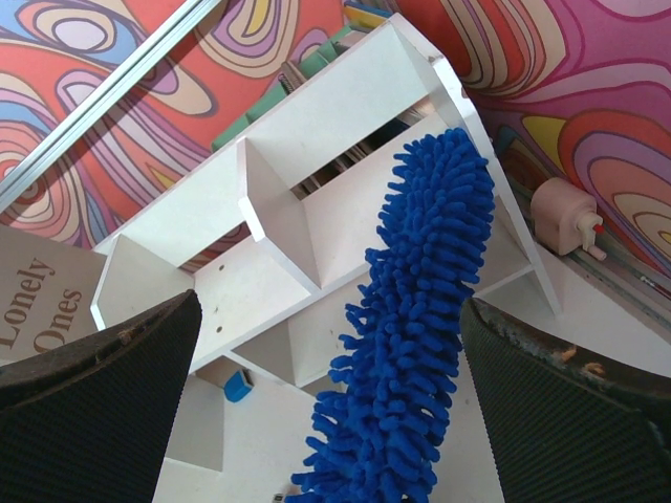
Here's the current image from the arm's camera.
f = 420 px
the duster at 426,346 z-depth - 27 cm.
how much farther the spot at 45,205 is than the spot at 613,391 - 65 cm.
camera distance the spot at 150,84 minus the spot at 446,112 - 28 cm.
the spot at 44,121 depth from viewpoint - 65 cm.
Euclidean distance the duster at 426,346 to the spot at 492,69 - 38 cm.
the spot at 492,69 camera depth - 49 cm.
